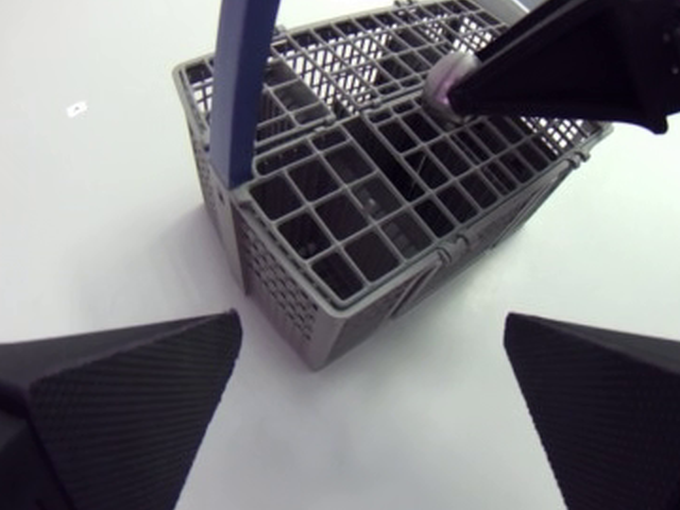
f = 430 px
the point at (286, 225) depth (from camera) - 16.1 centimetres
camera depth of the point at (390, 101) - 19.2 centimetres
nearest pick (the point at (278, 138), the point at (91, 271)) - the point at (278, 138)
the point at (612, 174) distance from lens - 37.3 centimetres
